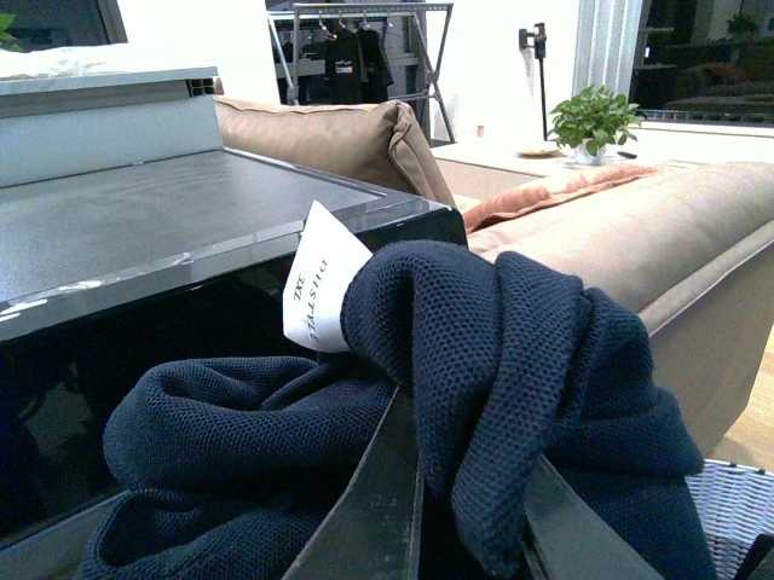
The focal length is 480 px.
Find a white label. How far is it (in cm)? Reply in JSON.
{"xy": [329, 259], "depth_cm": 11.1}
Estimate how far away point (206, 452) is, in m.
0.086
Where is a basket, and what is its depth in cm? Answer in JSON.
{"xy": [732, 494], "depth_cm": 66.9}
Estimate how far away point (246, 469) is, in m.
0.086
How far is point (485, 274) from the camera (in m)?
0.077
